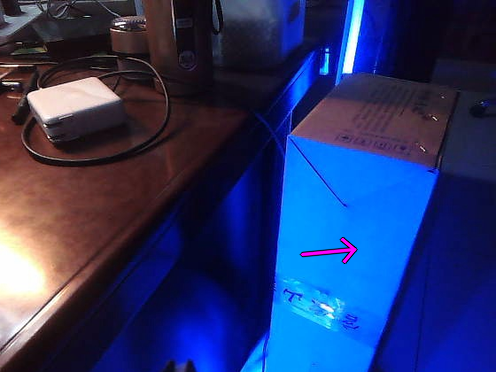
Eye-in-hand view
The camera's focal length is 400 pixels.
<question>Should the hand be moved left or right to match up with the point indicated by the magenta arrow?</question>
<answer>right</answer>
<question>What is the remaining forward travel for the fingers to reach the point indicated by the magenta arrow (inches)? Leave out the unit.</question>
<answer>9</answer>
